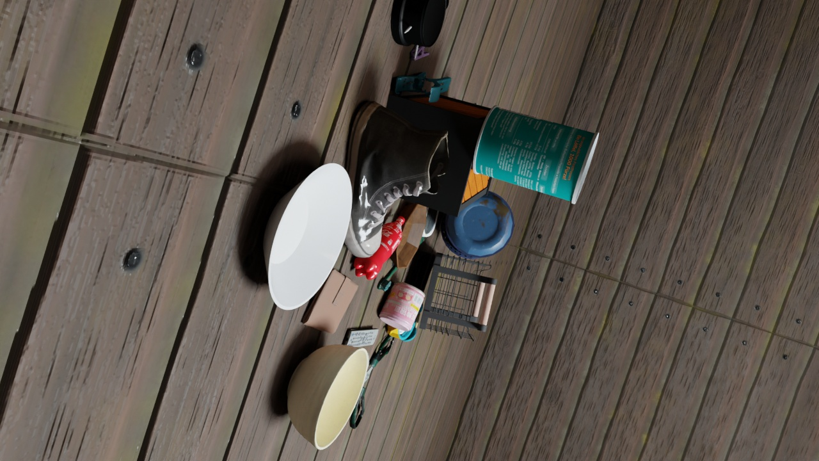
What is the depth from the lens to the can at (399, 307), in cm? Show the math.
Edges: (411, 285), (392, 327)
True span across the view ≈ 8.9 cm
Span in the image = √((411 - 392)² + (327 - 285)²) = 46 px
Focal length ≈ 590 px
Depth = focal length · true span / span in the image = 590 · 8.9 / 46 = 114.2 cm
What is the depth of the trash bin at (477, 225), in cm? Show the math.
Edges: (447, 247), (511, 210)
True span across the view ≈ 15.1 cm
Span in the image = √((511 - 447)² + (247 - 210)²) = 74 px
Depth = focal length · true span / span in the image = 590 · 15.1 / 74 = 120.4 cm
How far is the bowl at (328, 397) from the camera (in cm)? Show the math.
Edges: (358, 347), (317, 449)
True span across the view ≈ 15.9 cm
Span in the image = √((358 - 317)² + (449 - 347)²) = 110 px
Depth = focal length · true span / span in the image = 590 · 15.9 / 110 = 85.3 cm
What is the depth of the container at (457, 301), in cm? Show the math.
Edges: (466, 259), (450, 334)
True span across the view ≈ 16.9 cm
Span in the image = √((466 - 450)² + (334 - 259)²) = 77 px
Depth = focal length · true span / span in the image = 590 · 16.9 / 77 = 129.5 cm
